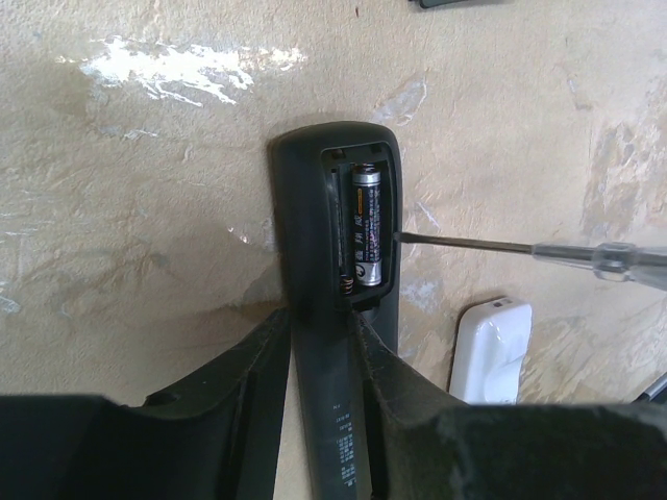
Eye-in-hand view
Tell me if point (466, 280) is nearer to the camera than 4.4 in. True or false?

False.

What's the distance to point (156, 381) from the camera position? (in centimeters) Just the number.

14

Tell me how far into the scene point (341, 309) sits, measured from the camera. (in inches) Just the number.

6

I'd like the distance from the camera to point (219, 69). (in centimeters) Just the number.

12

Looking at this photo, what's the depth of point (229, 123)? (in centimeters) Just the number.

13

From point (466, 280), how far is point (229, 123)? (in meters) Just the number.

0.14

